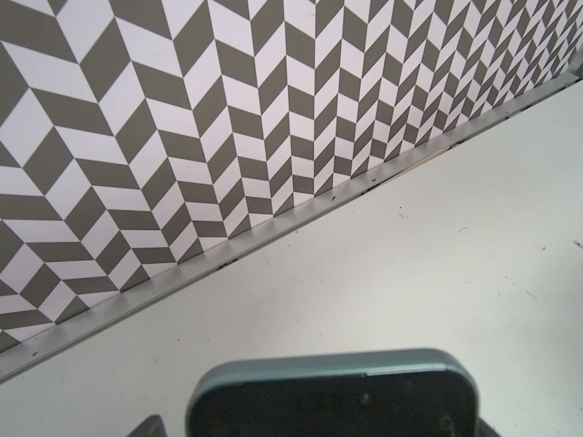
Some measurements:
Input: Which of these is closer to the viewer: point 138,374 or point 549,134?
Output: Point 138,374 is closest.
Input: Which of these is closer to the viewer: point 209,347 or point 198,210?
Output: Point 209,347 is closest.
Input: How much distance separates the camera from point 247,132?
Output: Maybe 10.1 inches.
